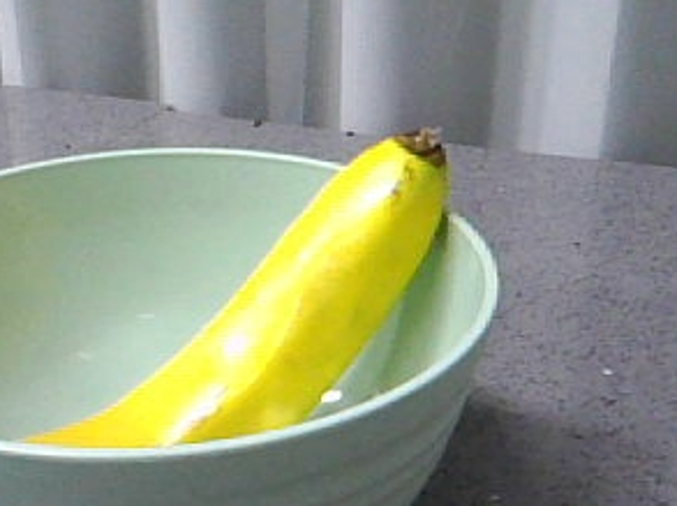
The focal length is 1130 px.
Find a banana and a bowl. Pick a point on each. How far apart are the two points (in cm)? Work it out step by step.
Banana: at (257, 370), depth ≈ 34.2 cm
Bowl: at (1, 306), depth ≈ 39.8 cm
Offset across the image ≈ 9.2 cm
Depth offset = 39.8 - 34.2 = 5.6 cm
Straight-line distance = √(offset across the image² + depth offset²) = √(9.2² + 5.6²) = 10.8 cm
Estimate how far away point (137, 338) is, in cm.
41.4
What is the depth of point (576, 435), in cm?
41.4
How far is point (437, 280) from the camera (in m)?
0.352
